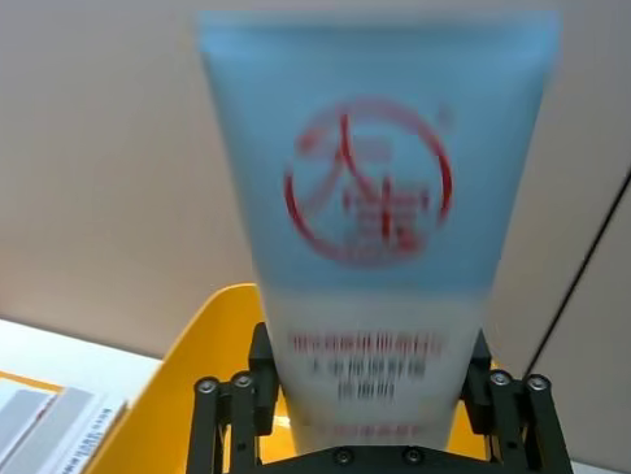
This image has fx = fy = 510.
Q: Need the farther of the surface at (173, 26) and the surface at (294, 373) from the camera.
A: The surface at (173, 26).
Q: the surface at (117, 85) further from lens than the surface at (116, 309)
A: No.
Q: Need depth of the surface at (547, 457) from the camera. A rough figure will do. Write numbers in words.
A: Thirteen centimetres.
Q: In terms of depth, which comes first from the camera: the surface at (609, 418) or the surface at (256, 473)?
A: The surface at (256, 473).
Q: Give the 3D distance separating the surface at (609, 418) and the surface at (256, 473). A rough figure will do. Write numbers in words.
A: Thirty-eight centimetres.
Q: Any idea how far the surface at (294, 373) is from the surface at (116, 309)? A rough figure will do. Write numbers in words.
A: Thirty-four centimetres.
